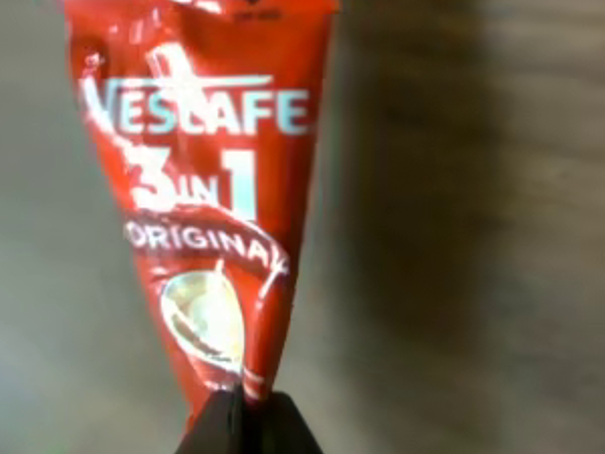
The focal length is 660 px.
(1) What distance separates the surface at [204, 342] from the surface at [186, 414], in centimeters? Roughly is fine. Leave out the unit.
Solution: 11
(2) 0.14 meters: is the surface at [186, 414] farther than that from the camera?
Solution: yes
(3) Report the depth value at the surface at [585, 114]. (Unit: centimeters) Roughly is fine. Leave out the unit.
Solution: 8
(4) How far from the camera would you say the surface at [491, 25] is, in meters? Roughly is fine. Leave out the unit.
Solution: 0.08
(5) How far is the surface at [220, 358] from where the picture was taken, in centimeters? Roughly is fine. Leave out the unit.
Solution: 9
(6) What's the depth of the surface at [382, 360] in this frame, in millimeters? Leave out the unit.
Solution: 129
